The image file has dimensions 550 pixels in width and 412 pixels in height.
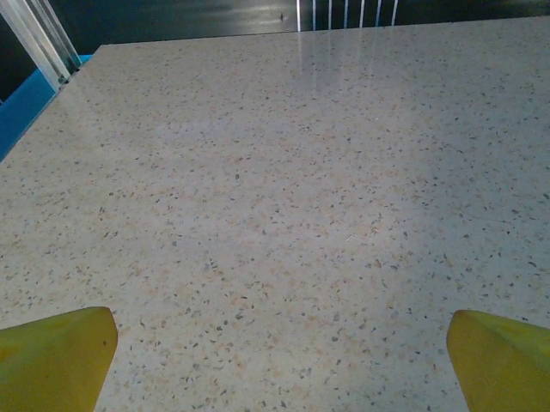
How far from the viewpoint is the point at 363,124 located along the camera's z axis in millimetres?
282

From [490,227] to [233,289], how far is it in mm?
163

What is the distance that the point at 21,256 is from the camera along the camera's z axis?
22.8cm

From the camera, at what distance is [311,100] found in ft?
1.023

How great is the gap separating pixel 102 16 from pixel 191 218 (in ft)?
1.154

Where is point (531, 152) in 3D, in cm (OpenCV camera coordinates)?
(18.8, -3.9, 24.3)

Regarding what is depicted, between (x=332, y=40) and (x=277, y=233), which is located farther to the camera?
(x=332, y=40)

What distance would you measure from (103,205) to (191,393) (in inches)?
6.15

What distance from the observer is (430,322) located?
0.174m

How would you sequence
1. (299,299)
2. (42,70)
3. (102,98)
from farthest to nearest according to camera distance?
1. (42,70)
2. (102,98)
3. (299,299)

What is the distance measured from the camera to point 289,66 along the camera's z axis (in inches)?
14.04

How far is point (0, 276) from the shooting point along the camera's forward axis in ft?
0.719

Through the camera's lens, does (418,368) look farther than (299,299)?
No

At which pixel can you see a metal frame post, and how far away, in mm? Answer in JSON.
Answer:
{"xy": [34, 35], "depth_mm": 397}

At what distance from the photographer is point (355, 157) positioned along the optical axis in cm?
25.7

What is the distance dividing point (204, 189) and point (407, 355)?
0.171 metres

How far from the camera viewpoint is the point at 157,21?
0.423 m

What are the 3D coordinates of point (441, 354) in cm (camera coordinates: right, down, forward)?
(8.2, 7.4, 16.3)
